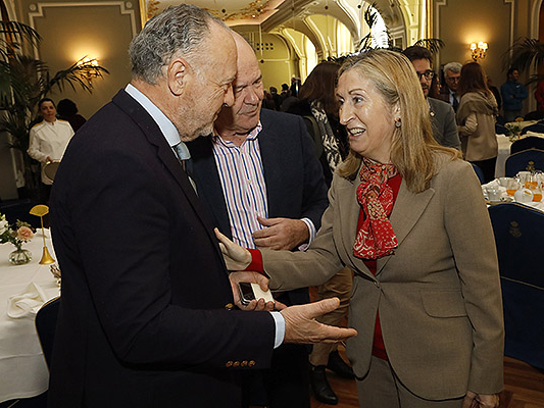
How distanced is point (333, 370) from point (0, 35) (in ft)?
26.8

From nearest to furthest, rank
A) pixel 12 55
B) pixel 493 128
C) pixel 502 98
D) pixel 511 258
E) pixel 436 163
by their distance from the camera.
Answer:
pixel 436 163 → pixel 511 258 → pixel 493 128 → pixel 12 55 → pixel 502 98

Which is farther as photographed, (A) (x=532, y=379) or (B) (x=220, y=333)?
(A) (x=532, y=379)

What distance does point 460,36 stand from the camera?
11.9 metres

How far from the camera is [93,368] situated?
1210mm

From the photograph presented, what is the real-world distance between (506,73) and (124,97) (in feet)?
42.7

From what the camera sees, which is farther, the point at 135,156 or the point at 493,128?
the point at 493,128

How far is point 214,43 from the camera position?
1.17m

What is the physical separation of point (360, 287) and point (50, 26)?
1019 centimetres

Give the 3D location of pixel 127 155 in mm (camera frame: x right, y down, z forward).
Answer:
(-293, -98, 1041)

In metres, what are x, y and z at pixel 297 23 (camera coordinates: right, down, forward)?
(0.71, -5.00, 14.37)

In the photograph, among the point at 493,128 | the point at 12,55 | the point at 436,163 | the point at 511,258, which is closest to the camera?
the point at 436,163

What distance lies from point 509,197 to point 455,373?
107 inches

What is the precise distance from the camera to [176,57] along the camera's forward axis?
44.8 inches

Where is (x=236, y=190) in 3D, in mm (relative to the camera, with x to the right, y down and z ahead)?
(-138, -53, 1998)

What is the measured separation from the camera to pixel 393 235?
5.15 feet

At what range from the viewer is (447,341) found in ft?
5.13

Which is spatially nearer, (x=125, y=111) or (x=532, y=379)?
(x=125, y=111)

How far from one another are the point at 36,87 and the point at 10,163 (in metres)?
1.39

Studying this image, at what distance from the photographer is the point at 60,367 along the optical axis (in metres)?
1.24

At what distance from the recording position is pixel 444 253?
5.10ft

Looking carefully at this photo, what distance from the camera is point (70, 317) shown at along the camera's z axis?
1.20 meters

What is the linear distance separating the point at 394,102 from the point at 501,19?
12.3 metres
